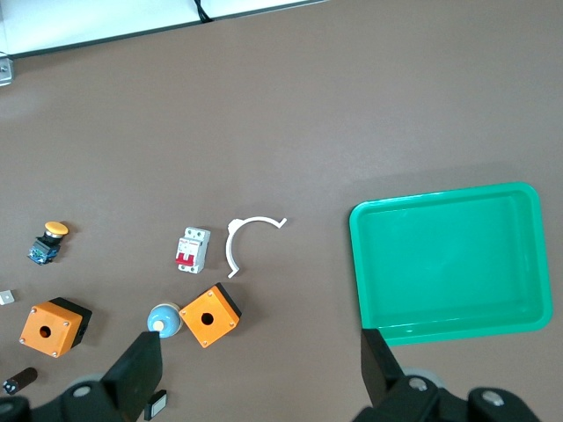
Input: How wide is the green tray from the gripper's point of view (inches)?
Output: It's about 13.1 inches across.
Input: How far is the green tray at (450, 263) from the capacitor at (26, 377) (inches)?
Output: Estimated: 33.0 inches.
